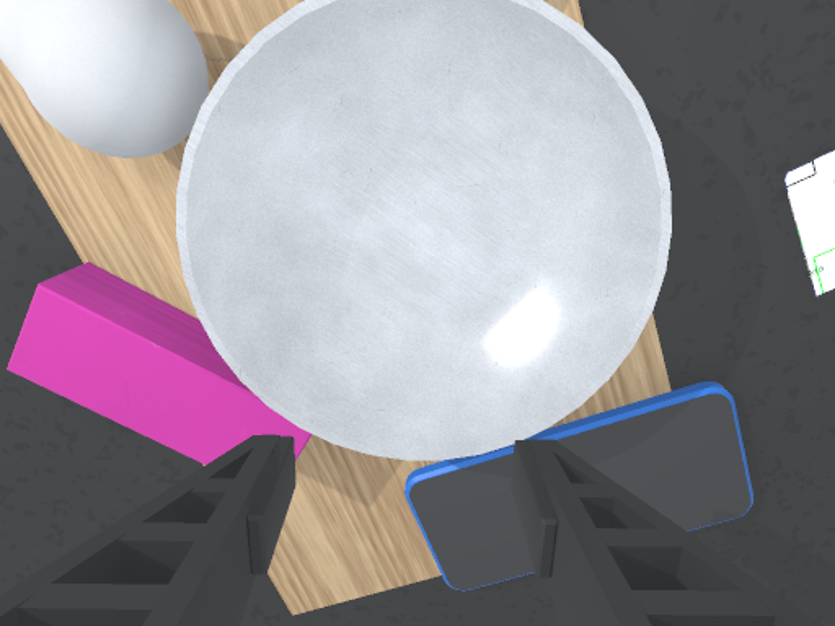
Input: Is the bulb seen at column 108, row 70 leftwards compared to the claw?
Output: yes
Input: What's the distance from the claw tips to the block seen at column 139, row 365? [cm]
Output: 13 centimeters
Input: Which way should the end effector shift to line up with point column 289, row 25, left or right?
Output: left
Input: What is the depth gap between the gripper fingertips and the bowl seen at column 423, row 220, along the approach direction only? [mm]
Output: 115 millimeters
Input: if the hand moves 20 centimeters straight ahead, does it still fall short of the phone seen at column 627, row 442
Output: no
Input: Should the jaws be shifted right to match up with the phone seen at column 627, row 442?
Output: yes
